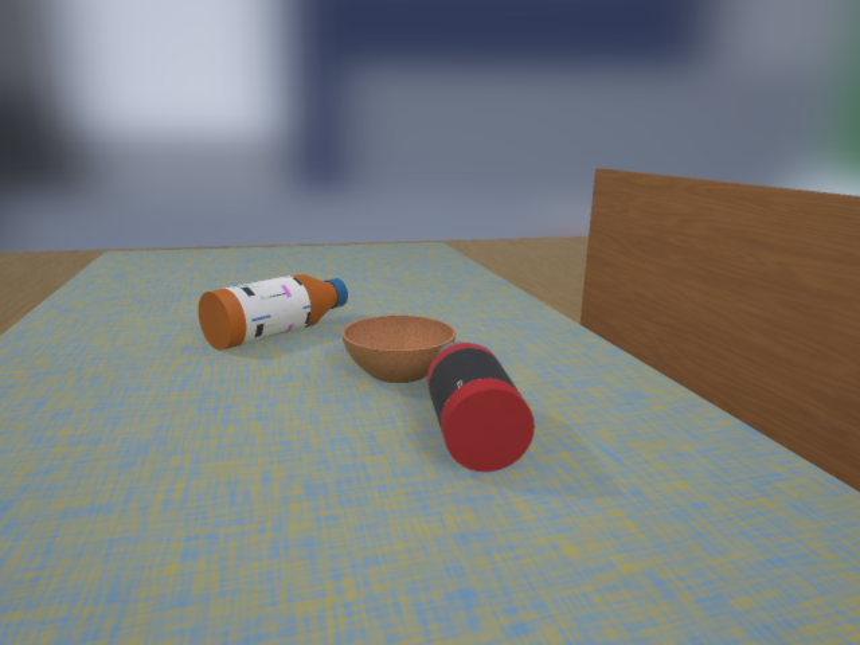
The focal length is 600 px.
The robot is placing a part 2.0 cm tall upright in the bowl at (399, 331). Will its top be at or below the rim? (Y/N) Y
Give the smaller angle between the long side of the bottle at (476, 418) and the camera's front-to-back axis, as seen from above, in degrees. 8 deg
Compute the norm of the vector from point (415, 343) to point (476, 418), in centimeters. 18.8 cm
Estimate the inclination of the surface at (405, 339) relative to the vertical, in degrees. 35 deg
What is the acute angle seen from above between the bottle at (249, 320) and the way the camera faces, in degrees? 40 deg
